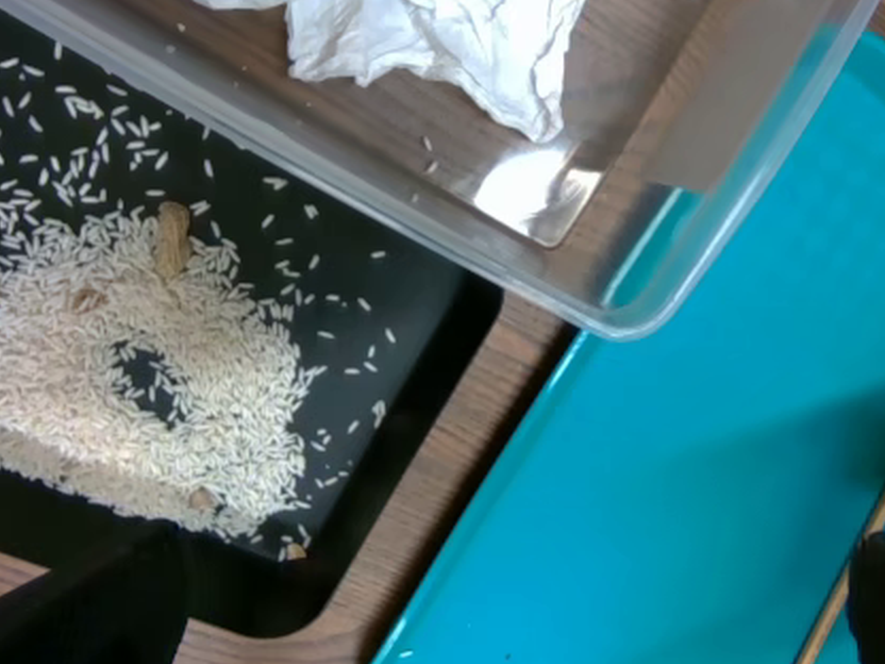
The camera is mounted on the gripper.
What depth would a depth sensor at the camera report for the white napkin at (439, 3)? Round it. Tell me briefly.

10 in or so.

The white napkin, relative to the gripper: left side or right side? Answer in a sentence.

For the white napkin, it's left.

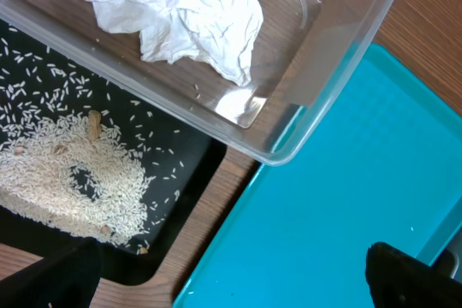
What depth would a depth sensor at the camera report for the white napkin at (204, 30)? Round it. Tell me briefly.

10 in or so.

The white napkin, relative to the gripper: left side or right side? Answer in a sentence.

For the white napkin, it's left.

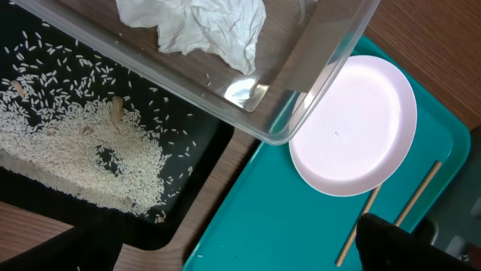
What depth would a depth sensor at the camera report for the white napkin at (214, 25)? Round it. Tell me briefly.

10 in or so.

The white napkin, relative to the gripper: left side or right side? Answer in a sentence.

For the white napkin, it's left.

